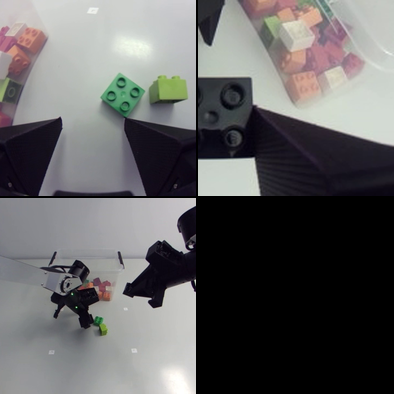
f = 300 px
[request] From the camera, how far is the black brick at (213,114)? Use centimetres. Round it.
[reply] approximately 10 cm
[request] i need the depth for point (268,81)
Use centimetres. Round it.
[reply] approximately 37 cm
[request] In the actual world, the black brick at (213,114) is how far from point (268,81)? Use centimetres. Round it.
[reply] approximately 27 cm
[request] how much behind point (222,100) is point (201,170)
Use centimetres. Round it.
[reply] approximately 19 cm
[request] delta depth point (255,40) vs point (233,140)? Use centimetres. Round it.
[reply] approximately 28 cm
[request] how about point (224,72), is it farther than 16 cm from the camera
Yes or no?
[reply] yes
